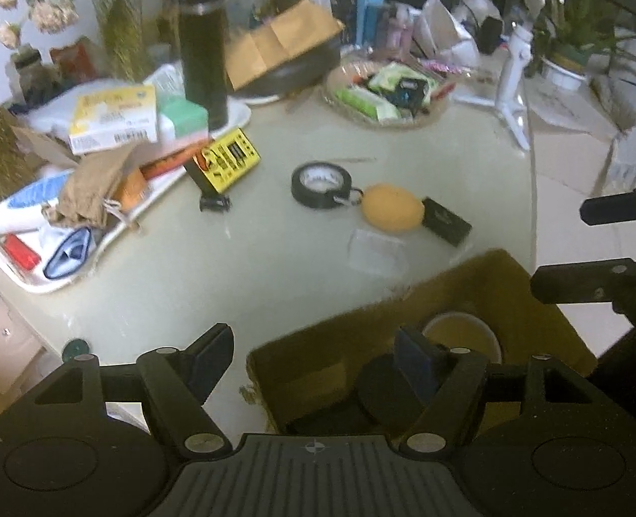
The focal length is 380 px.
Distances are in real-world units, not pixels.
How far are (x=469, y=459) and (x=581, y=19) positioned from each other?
6.161 ft

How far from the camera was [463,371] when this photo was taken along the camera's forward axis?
3.57 inches

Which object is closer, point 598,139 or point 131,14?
point 131,14

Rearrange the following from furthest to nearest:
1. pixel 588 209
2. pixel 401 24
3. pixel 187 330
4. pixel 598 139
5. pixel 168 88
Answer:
pixel 598 139 > pixel 401 24 > pixel 168 88 > pixel 187 330 > pixel 588 209

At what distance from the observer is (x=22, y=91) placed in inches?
23.30

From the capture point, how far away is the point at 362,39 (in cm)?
79.0

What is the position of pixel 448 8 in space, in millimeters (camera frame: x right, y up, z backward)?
(333, 628, -753)

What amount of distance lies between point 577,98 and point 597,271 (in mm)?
1688

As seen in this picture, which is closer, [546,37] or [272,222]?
[272,222]

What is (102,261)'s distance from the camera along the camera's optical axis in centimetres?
36.5

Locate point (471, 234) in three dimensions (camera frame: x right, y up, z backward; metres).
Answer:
(0.185, 0.028, -0.424)

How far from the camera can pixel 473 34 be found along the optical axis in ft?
2.987

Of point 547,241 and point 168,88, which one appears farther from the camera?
point 547,241

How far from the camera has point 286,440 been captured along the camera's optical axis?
0.061 m

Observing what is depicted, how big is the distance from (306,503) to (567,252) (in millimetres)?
1316

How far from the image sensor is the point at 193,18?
1.314 feet

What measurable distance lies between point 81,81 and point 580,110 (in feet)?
5.619

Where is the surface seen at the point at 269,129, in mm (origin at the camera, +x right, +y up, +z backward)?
(-75, 197, -549)

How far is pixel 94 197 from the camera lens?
12.64 inches

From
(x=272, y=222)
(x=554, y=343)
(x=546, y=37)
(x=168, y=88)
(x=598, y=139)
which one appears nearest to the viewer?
(x=554, y=343)

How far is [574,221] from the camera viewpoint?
1156 mm

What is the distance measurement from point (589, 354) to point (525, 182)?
363 millimetres

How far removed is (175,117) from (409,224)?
33.1 cm
